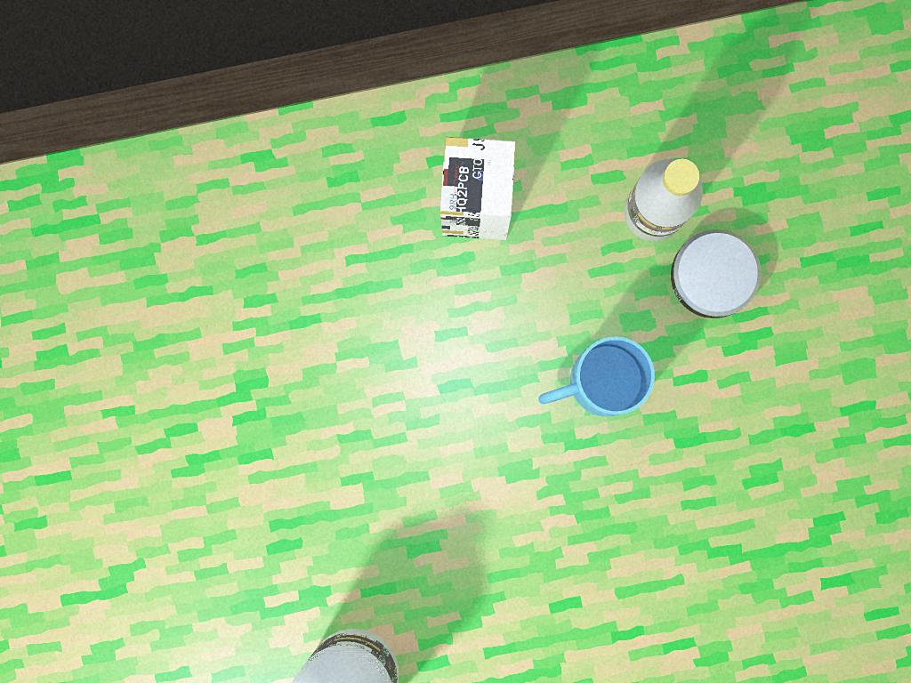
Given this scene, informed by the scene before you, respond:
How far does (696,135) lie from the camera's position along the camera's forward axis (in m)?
1.829

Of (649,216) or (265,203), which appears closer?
(649,216)

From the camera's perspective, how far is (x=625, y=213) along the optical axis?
5.935 ft

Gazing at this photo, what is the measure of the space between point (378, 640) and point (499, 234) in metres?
0.408

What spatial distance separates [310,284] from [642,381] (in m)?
0.340

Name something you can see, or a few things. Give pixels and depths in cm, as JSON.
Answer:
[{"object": "box", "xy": [477, 188], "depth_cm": 164.0}, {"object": "bottle", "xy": [664, 199], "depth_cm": 164.8}]

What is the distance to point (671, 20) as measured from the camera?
276.3 centimetres

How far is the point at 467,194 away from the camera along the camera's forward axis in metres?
1.639

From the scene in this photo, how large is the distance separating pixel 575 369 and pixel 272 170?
364 millimetres

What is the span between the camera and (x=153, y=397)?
1.815m

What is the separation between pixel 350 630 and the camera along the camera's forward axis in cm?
177.7

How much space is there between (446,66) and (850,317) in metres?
1.096

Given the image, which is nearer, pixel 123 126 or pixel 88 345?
pixel 88 345

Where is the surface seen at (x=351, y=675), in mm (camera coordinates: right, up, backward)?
(-87, -280, -1544)

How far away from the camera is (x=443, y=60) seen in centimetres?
276.1

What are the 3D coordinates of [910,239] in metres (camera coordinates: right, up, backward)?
(0.450, 0.101, -1.822)

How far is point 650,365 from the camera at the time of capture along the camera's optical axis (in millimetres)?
1712
